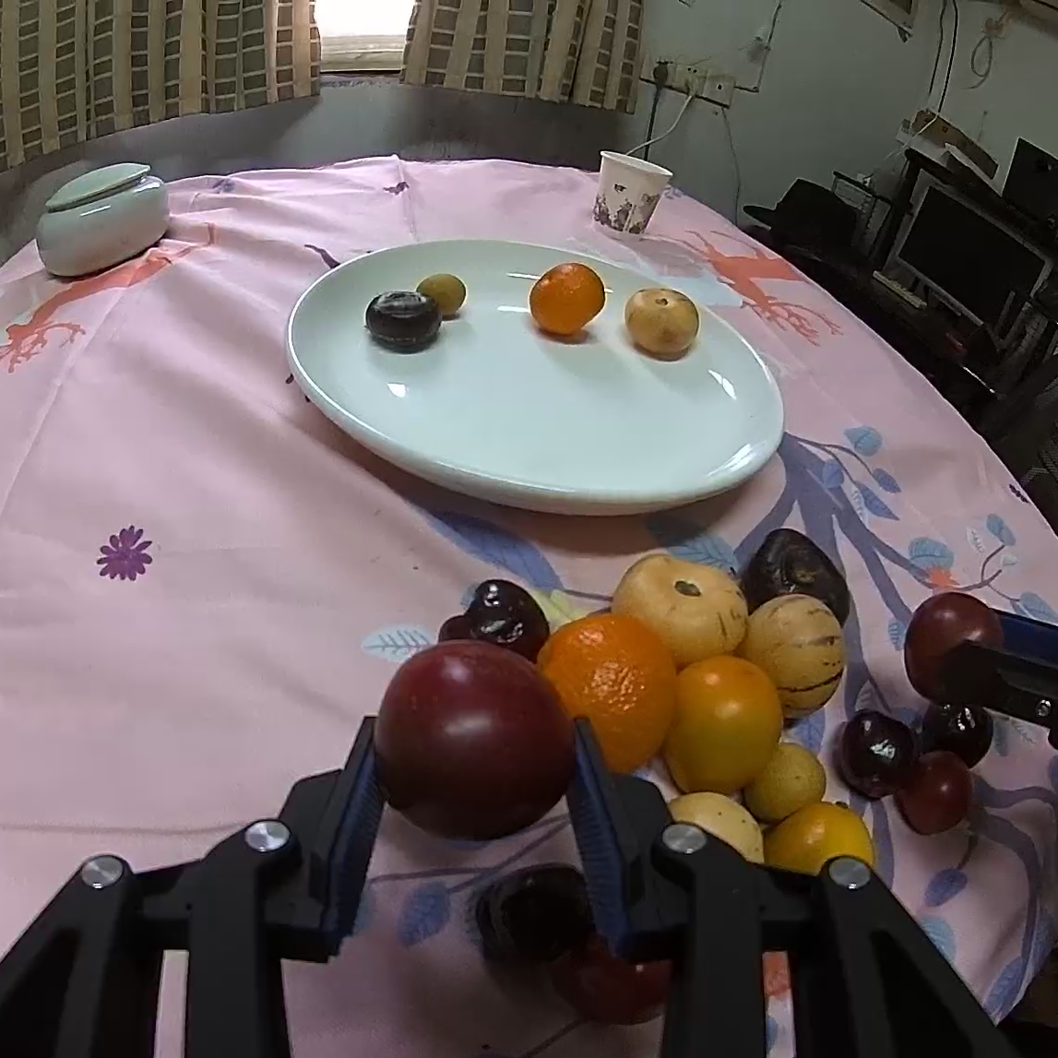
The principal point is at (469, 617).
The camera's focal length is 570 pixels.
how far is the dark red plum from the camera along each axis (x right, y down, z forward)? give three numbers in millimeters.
[0, 22, 99]
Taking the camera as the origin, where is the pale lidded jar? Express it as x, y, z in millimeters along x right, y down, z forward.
[-320, -321, 338]
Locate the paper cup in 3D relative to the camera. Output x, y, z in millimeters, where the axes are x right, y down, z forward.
[150, -367, 426]
